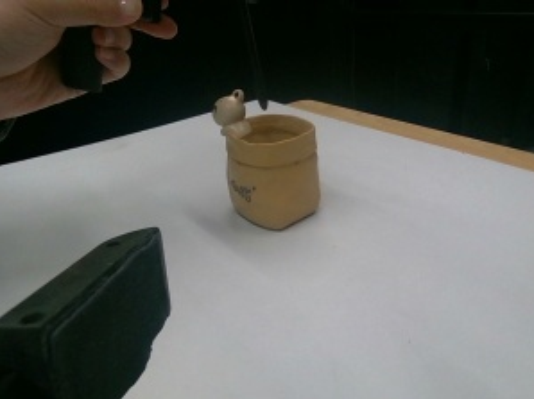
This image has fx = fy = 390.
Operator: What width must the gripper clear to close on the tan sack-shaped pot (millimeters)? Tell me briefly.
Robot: Around 74 mm, I'd say.
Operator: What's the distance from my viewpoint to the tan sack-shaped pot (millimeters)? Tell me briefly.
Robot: Close to 309 mm.
